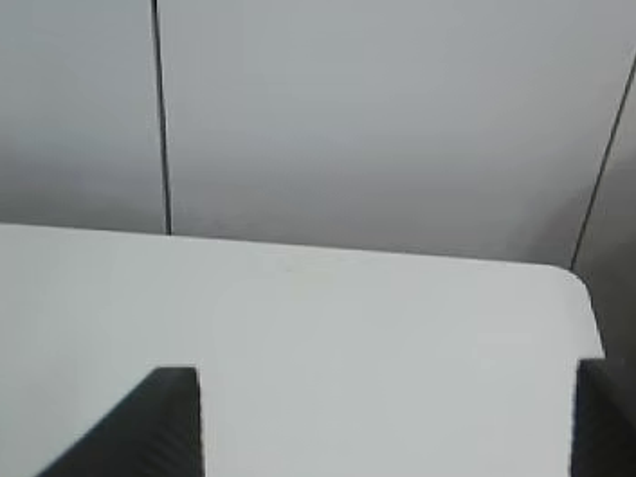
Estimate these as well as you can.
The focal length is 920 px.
[request] How far from the camera would you say the spot at <354, 265> is?
[reply] About 75.4 centimeters.
[request] please estimate depth for the spot at <217, 245>
[reply] About 76.0 centimeters.
[request] What's the camera's distance to the spot at <40, 371>?
[reply] About 63.2 centimeters.
[request] Is the spot at <235, 227> more distant from the camera than 120 centimeters? Reply YES or NO.
[reply] NO.
[request] How long would a straight line from the spot at <408, 279> to the spot at <235, 227> be?
[reply] About 18.6 centimeters.
[request] Please tell me the depth of the spot at <408, 279> as seen from the camera.
[reply] About 74.5 centimeters.
[request] If I'm looking through this camera, how far away is the spot at <217, 36>?
[reply] About 71.7 centimeters.
[request] How much distance separates the camera from the spot at <525, 139>?
[reply] About 77.8 centimeters.
